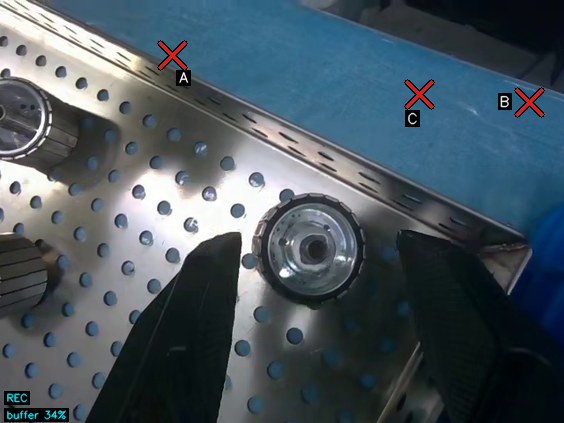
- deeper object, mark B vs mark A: Mark A.
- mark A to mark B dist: 0.143 meters.
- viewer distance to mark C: 0.131 meters.
